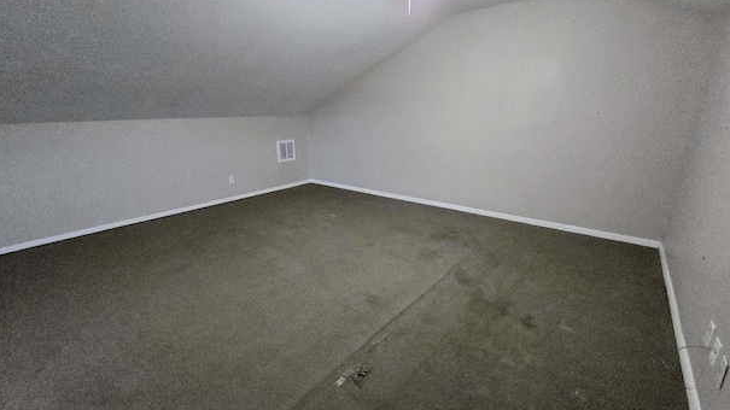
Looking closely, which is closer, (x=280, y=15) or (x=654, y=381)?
(x=654, y=381)

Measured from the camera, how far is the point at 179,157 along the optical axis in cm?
400

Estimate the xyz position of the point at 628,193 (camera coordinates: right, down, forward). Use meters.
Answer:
(2.51, -0.11, 3.20)

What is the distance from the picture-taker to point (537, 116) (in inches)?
138

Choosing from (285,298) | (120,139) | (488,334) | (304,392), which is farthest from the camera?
(120,139)

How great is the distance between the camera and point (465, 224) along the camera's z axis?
3772mm

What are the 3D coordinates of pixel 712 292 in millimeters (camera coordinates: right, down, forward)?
(1633, 411, 1581)

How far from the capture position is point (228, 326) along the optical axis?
6.68 feet

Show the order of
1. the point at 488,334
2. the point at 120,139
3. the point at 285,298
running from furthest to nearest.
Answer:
the point at 120,139 → the point at 285,298 → the point at 488,334

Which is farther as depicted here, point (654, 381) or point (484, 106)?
point (484, 106)

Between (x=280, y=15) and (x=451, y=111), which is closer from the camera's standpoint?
(x=280, y=15)

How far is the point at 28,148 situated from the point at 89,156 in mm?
440

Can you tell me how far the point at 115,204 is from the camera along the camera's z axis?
356 cm

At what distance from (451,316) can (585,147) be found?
2.38 meters

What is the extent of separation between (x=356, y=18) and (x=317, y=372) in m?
2.76

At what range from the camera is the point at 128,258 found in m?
2.87

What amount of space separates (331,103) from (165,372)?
13.8 ft

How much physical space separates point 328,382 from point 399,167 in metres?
3.40

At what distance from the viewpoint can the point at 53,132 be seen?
3075 mm

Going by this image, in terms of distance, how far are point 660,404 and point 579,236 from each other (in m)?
2.19

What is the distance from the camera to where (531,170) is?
3674mm

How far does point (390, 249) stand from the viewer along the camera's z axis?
10.3ft

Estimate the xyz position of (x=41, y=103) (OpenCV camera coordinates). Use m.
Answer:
(-2.55, -0.80, 2.61)
